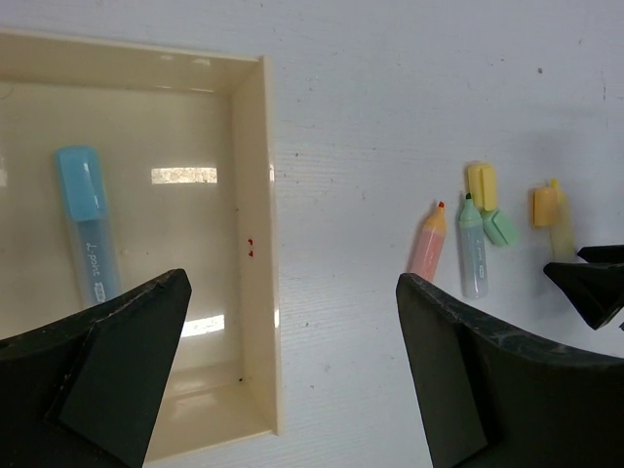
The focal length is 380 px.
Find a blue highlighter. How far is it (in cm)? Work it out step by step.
Location: (81, 182)
Edge pixels: (70, 228), (107, 221)
Apparent span = sqrt((107 - 70)^2 + (228 - 221)^2) = 38 px
Physical span: about 2.3 cm
Distance from the camera = focal length * physical span / apparent span = 380 * 2.3 / 38 = 23.0 cm
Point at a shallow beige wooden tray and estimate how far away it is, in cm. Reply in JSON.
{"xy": [176, 122], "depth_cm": 26.4}
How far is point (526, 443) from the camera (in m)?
0.065
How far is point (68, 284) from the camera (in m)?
0.246
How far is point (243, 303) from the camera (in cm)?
28.7
